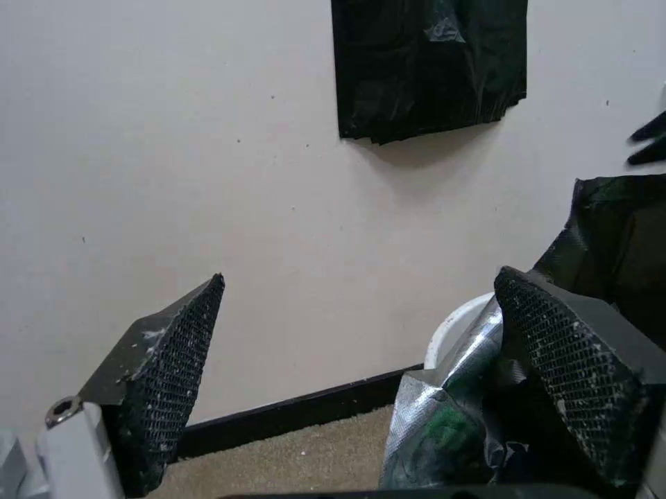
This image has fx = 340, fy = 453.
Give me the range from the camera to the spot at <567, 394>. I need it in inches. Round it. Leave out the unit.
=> 4
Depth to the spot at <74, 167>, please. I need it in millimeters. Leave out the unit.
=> 505
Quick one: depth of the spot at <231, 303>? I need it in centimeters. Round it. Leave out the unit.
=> 59
